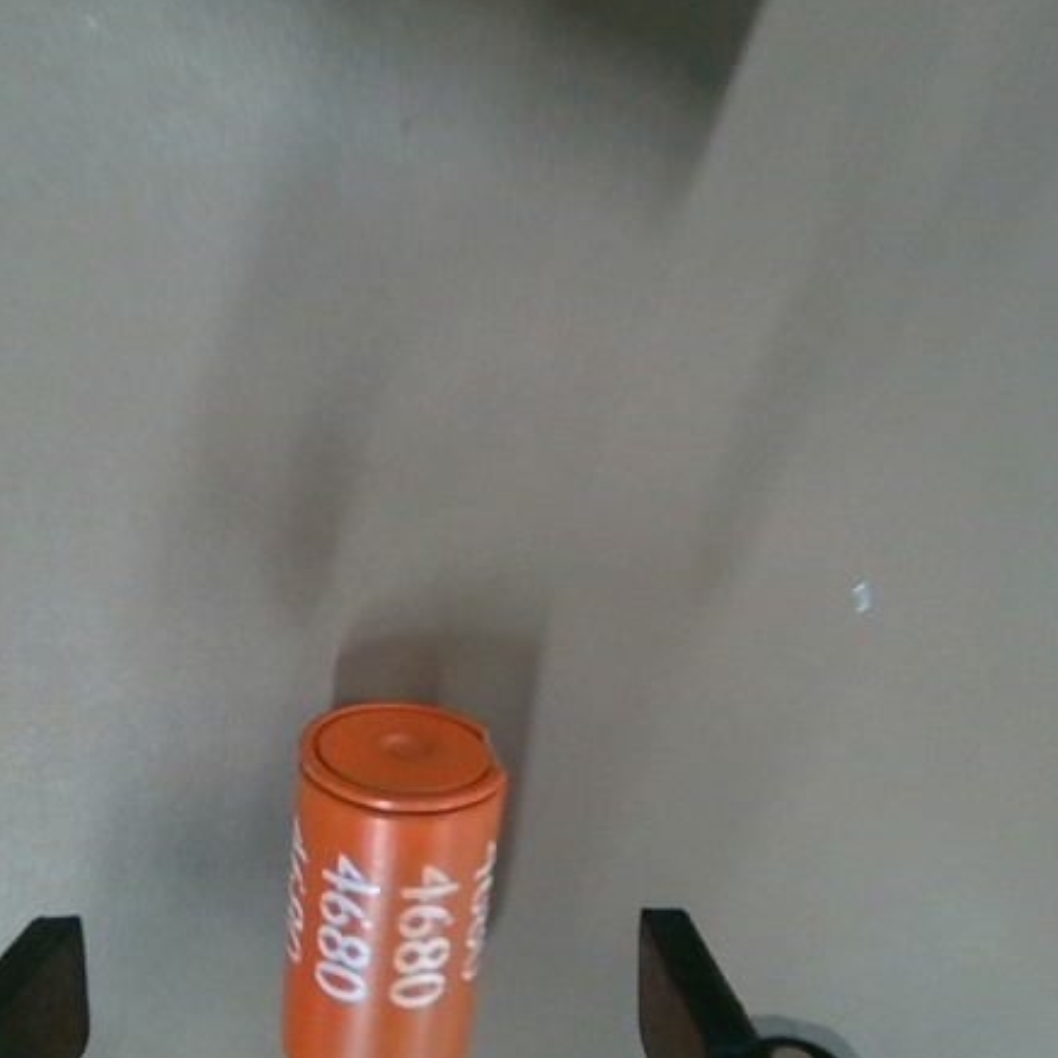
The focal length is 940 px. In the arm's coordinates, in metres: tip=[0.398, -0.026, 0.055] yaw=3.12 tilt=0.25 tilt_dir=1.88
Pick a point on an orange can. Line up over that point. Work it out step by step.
Orange can: pixel (400, 797)
Spot straight below the gripper: (364, 849)
Gap right in the image ≈ 0.007 m
Gap up in the image ≈ 0.009 m
Image right, in the arm's axes = (cos(yaw), sin(yaw)) = (cos(3.12), sin(3.12)) = (-1.000, 0.022)
Image up, in the arm's axes = (-sin(yaw), cos(yaw)) = (-0.022, -1.000)
Move = gap right * image right + gap up * image up = 0.007 * (-1.000, 0.022) + 0.009 * (-0.022, -1.000) = (-0.007, -0.009) m
New position = tip + move = (0.398, -0.026) + (-0.007, -0.009) = (0.391, -0.035) m
Distance to move = sqrt((-0.007)^2 + (-0.009)^2) = 0.011 m
Lined up already (within 0.02 m)? 0.011 < 0.02, so yes
